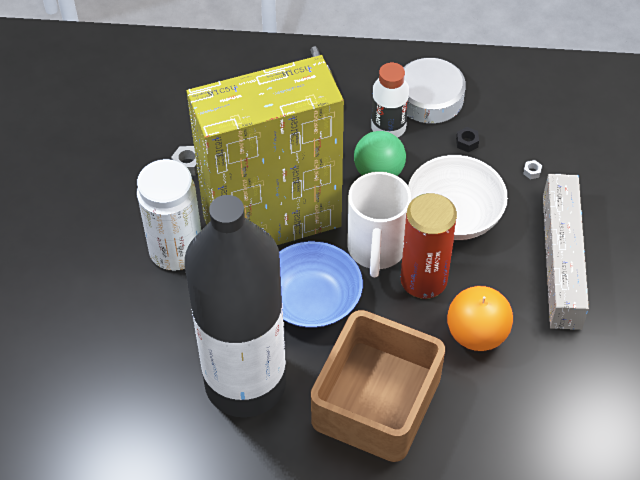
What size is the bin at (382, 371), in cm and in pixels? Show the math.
Actual size ~ 13.6 cm
Edge pixels: (349, 444), (403, 325)
Size in pixels = sqrt((403 - 349)**2 + (444 - 325)**2) = 131 px
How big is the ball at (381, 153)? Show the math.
Actual size ~ 6.0 cm
Edge pixels: (354, 153), (405, 153)
Size in pixels = 405 - 354 = 51 px
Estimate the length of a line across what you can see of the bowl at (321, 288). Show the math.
Actual size ~ 9.8 cm
Edge pixels: (319, 242), (323, 325)
Size in pixels = sqrt((323 - 319)**2 + (325 - 242)**2) = 83 px
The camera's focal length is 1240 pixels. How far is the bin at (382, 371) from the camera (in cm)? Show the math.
Distance = focal length * actual size / size in pixels = 1240 * 13.6 / 131 = 128.7 cm
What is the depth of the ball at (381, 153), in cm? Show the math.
Distance = focal length * actual size / size in pixels = 1240 * 6.0 / 51 = 145.9 cm
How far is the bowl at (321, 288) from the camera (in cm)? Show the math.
Distance = focal length * actual size / size in pixels = 1240 * 9.8 / 83 = 146.4 cm
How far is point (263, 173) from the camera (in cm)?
132.0
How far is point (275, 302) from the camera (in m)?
1.17
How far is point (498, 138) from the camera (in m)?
1.53
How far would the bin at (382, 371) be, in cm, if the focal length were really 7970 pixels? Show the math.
Distance = focal length * actual size / size in pixels = 7970 * 13.6 / 131 = 827.4 cm
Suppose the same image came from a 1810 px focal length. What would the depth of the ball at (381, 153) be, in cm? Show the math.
Distance = focal length * actual size / size in pixels = 1810 * 6.0 / 51 = 212.9 cm
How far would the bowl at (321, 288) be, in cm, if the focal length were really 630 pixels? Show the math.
Distance = focal length * actual size / size in pixels = 630 * 9.8 / 83 = 74.4 cm
